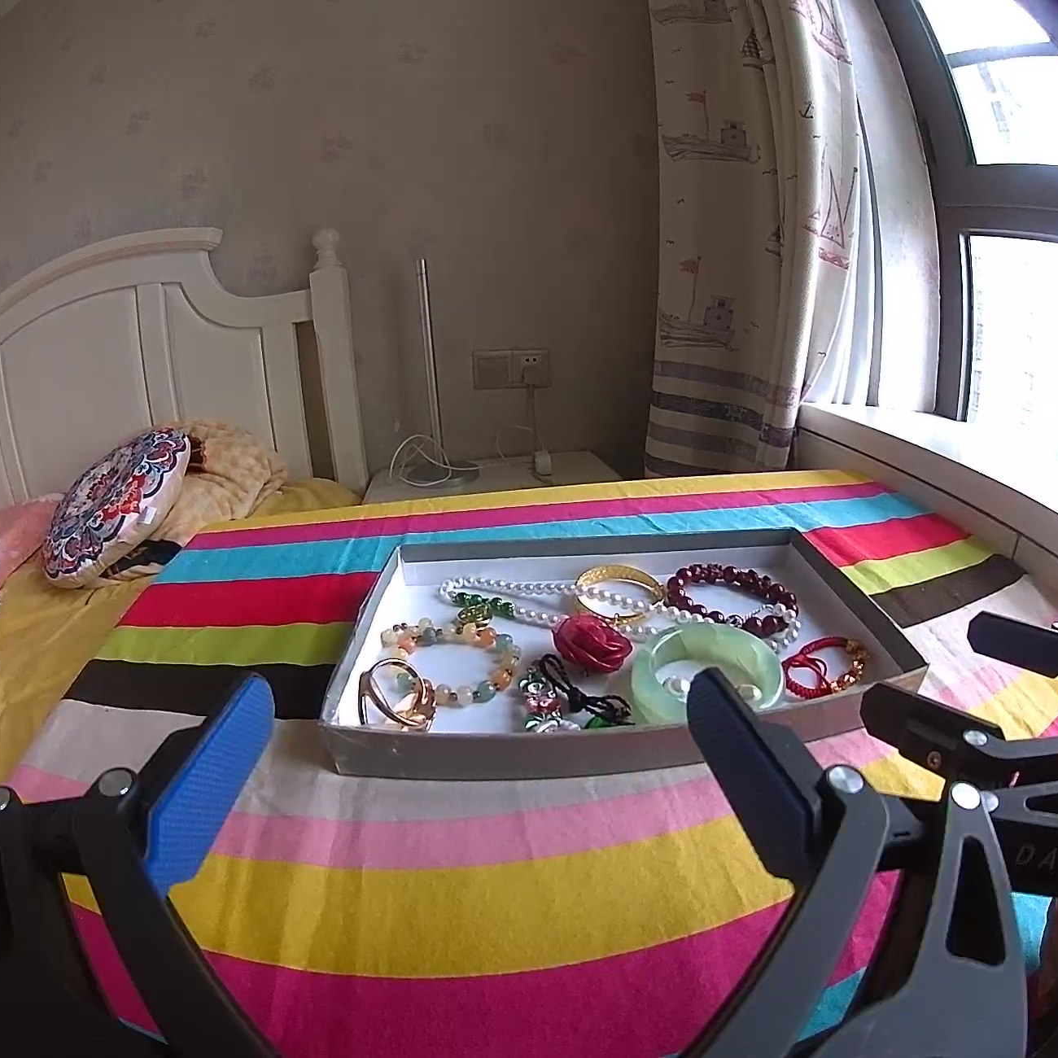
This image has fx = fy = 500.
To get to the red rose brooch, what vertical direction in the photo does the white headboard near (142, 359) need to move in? Down.
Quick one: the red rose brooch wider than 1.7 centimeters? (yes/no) Yes.
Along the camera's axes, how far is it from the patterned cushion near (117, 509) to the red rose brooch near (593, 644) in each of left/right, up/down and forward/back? Right by 63.3 centimeters, down by 9.5 centimeters, back by 40.6 centimeters.
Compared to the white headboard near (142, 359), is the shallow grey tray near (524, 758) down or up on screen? Down.
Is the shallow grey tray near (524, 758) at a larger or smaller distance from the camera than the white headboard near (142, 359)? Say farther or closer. Closer.
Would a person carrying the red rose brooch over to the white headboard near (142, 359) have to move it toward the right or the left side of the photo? Left.
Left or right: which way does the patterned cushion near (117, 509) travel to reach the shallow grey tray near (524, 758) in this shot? Right.
